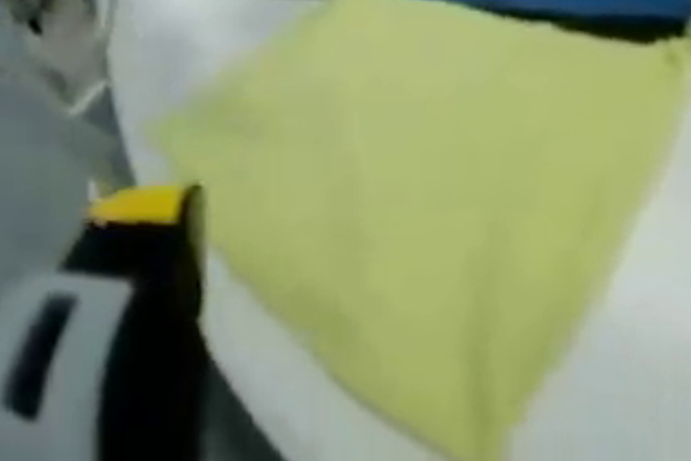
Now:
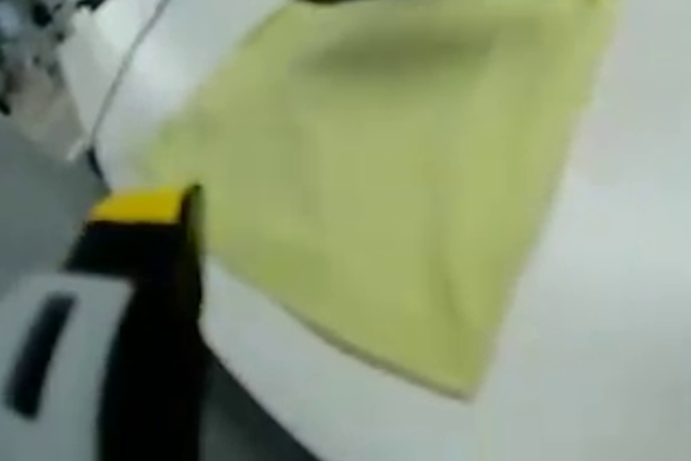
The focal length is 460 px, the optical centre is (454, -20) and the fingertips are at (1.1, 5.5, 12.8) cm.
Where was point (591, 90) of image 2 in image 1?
[666, 162]
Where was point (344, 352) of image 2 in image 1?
[361, 403]
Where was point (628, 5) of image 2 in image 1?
out of view
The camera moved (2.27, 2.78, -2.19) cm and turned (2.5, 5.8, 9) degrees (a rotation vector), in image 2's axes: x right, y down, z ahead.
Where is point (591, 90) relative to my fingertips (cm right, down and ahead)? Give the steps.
In image 1: (666, 162)
Lens distortion: too large to triangulate
Depth by eye ≈ 21.7 cm
Right of the camera ≈ 6.8 cm
Down from the camera ≈ 5.5 cm
From the fingertips = (right, down, depth) - fingertips = (6.8, 5.5, 21.7) - (1.1, 5.5, 12.8) = (5.7, 0.0, 8.9) cm
Between the fingers? no
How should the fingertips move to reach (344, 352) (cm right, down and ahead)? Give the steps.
In image 1: (361, 403)
Lens distortion: too large to triangulate
Depth by eye ≈ 13.4 cm
Right of the camera ≈ -4.4 cm
Down from the camera ≈ 14.8 cm
From the fingertips = (right, down, depth) - fingertips = (-4.4, 14.8, 13.4) - (1.1, 5.5, 12.8) = (-5.5, 9.3, 0.6) cm
Between the fingers? no
